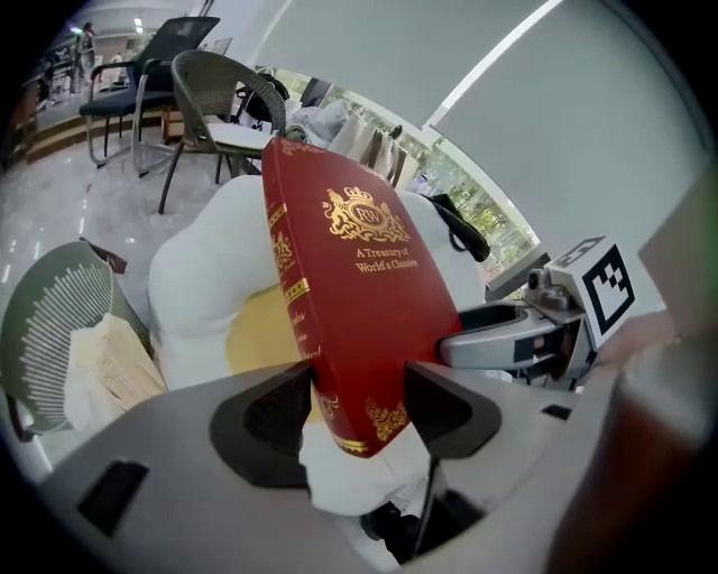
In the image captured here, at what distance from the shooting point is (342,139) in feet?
1.76

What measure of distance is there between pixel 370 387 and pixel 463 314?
0.521ft

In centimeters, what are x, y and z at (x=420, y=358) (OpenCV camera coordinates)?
(4.3, 5.3, 11.1)

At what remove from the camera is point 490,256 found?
556 millimetres

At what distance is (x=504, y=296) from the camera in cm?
73.0

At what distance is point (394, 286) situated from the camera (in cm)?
11.9

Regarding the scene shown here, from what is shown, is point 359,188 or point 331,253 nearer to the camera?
point 331,253

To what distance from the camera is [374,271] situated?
114 millimetres

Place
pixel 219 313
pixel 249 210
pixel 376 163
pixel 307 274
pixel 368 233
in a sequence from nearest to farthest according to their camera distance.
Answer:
pixel 307 274, pixel 368 233, pixel 219 313, pixel 249 210, pixel 376 163

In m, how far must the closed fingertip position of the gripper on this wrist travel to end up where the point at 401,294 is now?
0.05

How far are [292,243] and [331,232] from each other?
2.7 centimetres

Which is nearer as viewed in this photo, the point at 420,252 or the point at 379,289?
the point at 379,289

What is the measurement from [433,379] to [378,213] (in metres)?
0.12

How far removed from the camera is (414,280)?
0.432 feet

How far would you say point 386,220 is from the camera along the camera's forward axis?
137 mm

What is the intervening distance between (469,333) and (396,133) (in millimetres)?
807

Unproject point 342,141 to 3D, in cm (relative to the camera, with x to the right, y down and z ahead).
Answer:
(-6.4, -55.4, 54.2)

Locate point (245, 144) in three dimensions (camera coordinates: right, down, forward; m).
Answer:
(-0.350, -0.430, 0.370)

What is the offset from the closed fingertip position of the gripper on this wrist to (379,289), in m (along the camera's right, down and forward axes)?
(0.006, -0.050, 0.002)

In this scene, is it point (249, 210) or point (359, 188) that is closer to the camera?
point (359, 188)

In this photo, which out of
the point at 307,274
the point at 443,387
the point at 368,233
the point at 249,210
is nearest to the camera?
the point at 443,387

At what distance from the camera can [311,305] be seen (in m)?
0.09

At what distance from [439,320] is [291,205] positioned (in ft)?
0.47

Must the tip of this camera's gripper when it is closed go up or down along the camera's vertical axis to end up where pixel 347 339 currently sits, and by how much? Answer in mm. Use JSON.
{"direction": "up", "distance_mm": 23}

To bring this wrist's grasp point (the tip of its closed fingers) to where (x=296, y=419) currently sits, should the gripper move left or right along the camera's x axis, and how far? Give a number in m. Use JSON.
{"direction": "left", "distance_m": 0.039}

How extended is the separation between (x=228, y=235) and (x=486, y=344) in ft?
1.46

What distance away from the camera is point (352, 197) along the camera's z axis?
0.413 ft
